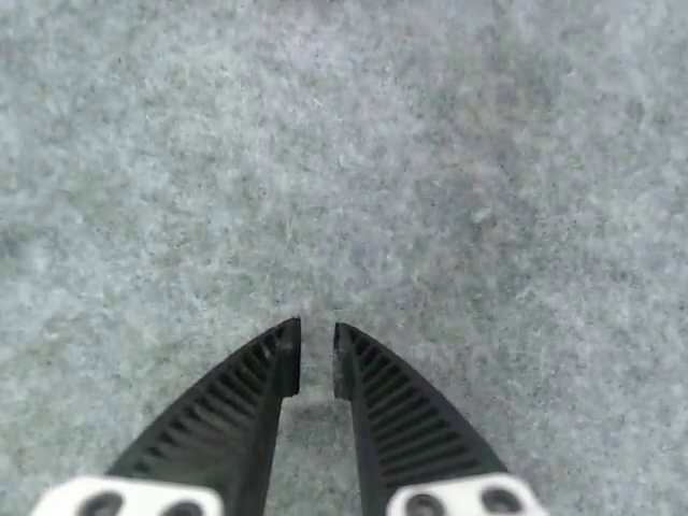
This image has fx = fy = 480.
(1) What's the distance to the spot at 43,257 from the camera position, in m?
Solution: 0.127 m
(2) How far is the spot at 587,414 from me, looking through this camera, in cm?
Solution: 14.8 cm
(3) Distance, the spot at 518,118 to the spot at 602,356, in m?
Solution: 0.079 m
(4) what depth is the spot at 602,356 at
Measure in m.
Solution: 0.150 m
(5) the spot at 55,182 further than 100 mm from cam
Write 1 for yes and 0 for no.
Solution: 1
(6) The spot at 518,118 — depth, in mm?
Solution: 155 mm
